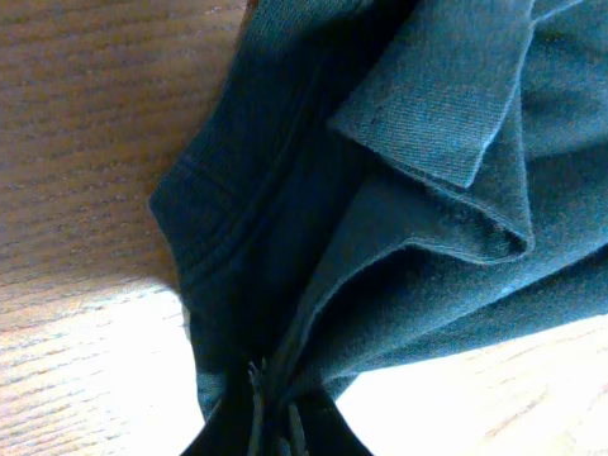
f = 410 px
[request] checking depth order, the surface at 557,374 or the surface at 303,207 nearer the camera?
[reply] the surface at 303,207
[request] Depth estimate for the surface at 359,56, please. Answer in mm.
[reply] 99 mm
[request] Not the pixel distance, the real one: how far is the surface at 359,56 from the surface at 204,228? Answer in mm.
[reply] 56 mm
[request] If you stretched a string from the surface at 544,25 straight to the surface at 0,240, how long would it be? Answer in mm.
[reply] 143 mm
